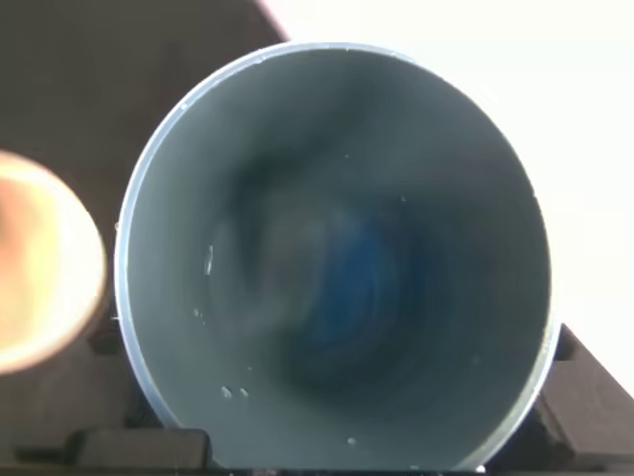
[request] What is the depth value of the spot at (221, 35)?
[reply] 35.8 centimeters.
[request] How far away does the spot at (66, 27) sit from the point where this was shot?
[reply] 25.9 centimeters.
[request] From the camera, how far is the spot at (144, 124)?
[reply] 30.5 centimeters.
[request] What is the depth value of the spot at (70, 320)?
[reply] 17.2 centimeters.
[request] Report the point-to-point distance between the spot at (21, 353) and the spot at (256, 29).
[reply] 33.4 centimeters.
